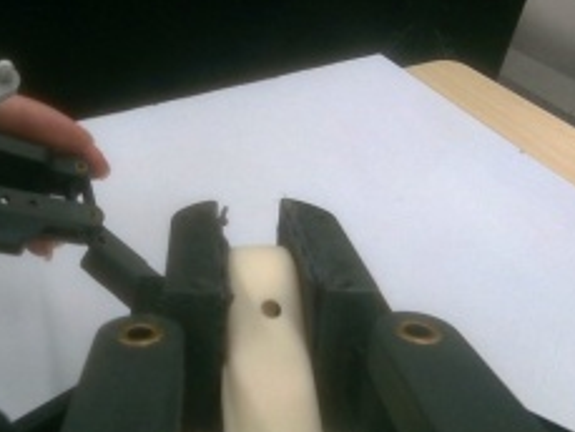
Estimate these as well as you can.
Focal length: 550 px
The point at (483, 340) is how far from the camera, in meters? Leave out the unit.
0.325

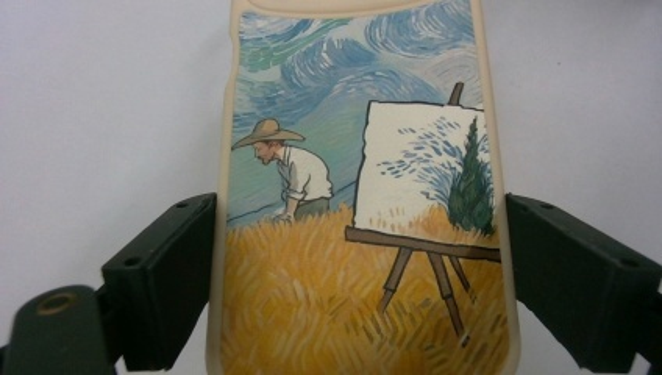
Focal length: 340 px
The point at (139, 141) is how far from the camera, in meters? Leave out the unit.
0.174

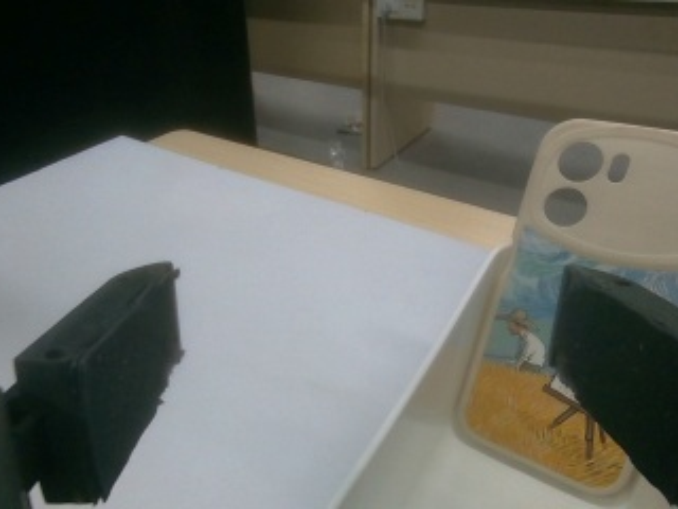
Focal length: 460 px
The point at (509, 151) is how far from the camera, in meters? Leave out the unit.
2.078

